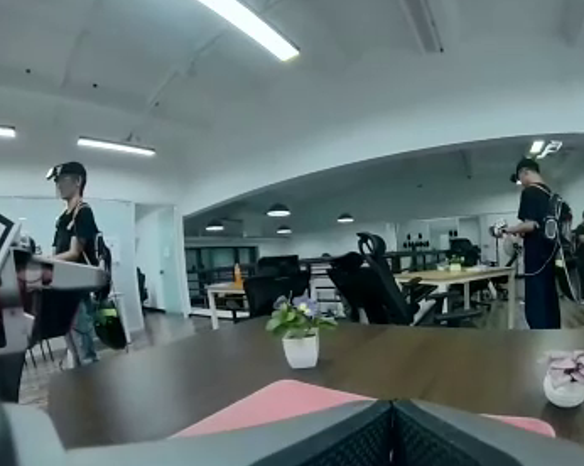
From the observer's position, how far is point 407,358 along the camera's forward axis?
432 millimetres

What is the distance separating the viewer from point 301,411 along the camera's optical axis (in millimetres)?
326

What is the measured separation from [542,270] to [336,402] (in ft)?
6.241

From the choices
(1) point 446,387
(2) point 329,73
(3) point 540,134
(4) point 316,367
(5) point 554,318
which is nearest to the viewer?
(1) point 446,387

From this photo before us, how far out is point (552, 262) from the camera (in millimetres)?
1151

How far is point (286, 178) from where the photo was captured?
12.318 ft

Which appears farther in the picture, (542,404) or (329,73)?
(329,73)

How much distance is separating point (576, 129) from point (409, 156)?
6.006 feet

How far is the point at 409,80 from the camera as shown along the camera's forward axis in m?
2.571

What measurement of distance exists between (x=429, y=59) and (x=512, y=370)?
10.862 ft

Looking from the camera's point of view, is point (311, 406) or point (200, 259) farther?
point (200, 259)

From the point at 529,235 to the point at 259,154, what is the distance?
3.786 meters

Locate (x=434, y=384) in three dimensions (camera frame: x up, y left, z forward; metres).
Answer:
(-0.243, -0.210, 0.311)

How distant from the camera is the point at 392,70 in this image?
2.703m

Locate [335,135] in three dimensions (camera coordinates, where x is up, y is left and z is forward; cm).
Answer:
(125.0, -48.9, 322.4)

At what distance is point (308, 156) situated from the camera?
11.496ft

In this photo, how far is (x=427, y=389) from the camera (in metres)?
0.303

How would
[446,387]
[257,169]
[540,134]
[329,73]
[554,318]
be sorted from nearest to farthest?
[446,387]
[554,318]
[540,134]
[329,73]
[257,169]

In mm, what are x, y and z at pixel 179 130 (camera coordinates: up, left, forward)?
(1956, 2245, 5115)

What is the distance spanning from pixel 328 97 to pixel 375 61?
2.477 feet

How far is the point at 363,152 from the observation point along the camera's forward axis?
9.668 ft

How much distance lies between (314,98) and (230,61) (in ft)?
3.961
